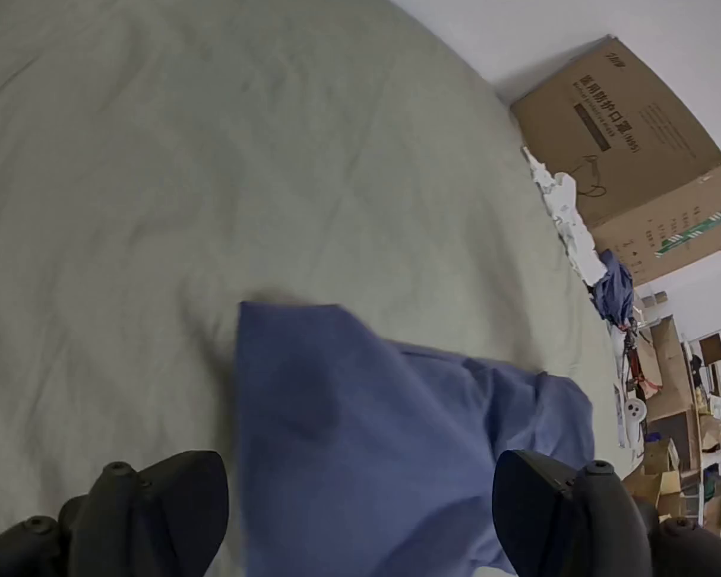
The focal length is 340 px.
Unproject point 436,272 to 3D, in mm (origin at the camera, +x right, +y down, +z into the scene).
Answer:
(66, -14, 288)

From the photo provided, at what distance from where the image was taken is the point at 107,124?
5.75 inches

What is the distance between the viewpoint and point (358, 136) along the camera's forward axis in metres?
0.295

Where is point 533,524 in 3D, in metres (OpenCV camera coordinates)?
(0.047, 0.064, 0.068)

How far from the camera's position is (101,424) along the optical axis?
0.102 meters

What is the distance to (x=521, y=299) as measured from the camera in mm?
390

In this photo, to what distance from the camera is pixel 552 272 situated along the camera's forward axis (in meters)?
0.534

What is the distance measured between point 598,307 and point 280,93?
2.743ft

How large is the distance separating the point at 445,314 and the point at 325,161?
157 millimetres

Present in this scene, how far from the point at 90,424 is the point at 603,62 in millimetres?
1340

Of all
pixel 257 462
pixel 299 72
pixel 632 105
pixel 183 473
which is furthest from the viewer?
pixel 632 105

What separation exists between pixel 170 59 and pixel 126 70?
39mm

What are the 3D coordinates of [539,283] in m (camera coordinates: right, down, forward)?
(0.268, -0.009, 0.460)

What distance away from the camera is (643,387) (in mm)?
872

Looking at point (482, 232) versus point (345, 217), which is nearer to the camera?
point (345, 217)

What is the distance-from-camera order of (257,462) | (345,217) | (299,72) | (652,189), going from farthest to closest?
(652,189), (299,72), (345,217), (257,462)

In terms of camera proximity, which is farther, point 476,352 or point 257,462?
point 476,352

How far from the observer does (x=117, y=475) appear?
2.35 inches

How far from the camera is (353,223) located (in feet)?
0.798

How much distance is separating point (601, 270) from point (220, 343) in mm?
852

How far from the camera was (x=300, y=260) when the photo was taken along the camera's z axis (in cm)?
20.0

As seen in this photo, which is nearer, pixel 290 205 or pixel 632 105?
pixel 290 205

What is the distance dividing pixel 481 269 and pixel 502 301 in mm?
45
